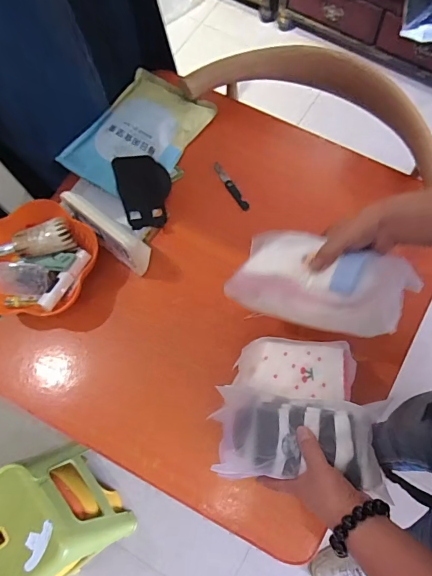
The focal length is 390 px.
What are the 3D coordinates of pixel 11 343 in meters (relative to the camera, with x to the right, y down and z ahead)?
(-0.321, 0.094, 0.654)

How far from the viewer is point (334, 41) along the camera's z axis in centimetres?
169.7

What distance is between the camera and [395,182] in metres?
0.715

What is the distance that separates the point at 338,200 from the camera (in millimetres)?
719

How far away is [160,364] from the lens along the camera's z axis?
1.987 feet

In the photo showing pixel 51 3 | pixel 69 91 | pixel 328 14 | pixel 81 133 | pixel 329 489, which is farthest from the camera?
pixel 328 14

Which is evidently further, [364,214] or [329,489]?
[364,214]

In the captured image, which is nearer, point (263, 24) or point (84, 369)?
point (84, 369)

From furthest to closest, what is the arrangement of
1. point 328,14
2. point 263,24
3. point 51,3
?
point 263,24, point 328,14, point 51,3

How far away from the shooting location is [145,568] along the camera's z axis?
1033 mm

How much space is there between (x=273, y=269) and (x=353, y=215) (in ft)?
0.929

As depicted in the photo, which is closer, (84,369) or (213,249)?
(84,369)

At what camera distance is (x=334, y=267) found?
488mm

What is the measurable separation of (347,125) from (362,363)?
453 mm

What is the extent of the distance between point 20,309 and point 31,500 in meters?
0.488

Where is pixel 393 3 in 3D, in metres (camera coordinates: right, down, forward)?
(0.602, -0.931, 1.417)

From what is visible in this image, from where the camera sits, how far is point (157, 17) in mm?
741

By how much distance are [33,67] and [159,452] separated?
22.74 inches

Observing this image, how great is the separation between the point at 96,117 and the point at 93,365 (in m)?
0.438

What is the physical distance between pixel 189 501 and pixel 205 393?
0.514 feet

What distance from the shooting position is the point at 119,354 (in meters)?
0.628

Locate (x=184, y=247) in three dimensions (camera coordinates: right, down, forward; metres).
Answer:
(-0.049, -0.062, 0.696)

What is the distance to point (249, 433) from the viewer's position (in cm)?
42.7
